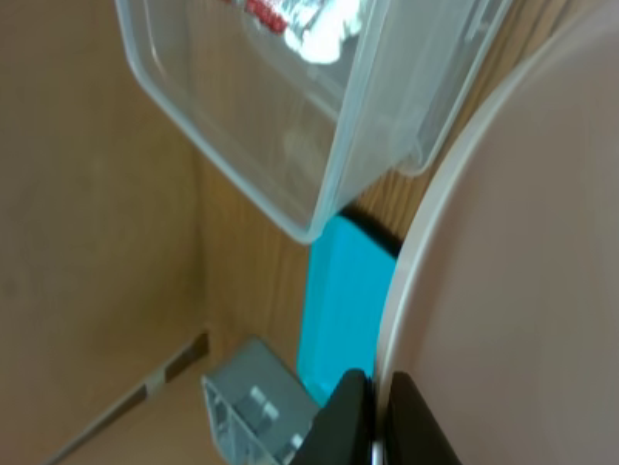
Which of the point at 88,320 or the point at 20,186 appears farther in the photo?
the point at 88,320

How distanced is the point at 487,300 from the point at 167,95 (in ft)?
0.96

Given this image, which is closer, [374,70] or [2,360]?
[374,70]

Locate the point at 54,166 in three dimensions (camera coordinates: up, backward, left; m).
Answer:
(0.064, -0.504, 0.238)

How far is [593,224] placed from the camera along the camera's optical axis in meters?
0.10

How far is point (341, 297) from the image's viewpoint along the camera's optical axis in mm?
530

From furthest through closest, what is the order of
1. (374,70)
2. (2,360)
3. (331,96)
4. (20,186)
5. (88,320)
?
(88,320), (2,360), (20,186), (331,96), (374,70)

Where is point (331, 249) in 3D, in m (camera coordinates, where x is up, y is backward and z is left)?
(-0.016, -0.494, -0.023)

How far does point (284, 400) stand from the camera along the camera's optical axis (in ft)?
2.63

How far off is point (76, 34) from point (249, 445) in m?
0.67

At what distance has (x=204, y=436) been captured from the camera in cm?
122.9

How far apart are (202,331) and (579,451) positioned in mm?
1019

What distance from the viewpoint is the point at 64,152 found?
0.50 meters

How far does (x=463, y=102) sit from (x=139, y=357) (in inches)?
32.82

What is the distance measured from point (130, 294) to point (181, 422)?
1.934 feet

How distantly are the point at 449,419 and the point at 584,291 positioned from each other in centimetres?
4.2

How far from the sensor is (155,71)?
344mm

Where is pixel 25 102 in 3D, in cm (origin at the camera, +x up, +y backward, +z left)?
(10.6, -43.5, 22.9)

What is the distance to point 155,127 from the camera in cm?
56.5

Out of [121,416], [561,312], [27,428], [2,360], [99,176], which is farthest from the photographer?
[121,416]

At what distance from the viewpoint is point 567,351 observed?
10.9cm

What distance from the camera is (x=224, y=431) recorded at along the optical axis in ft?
3.30
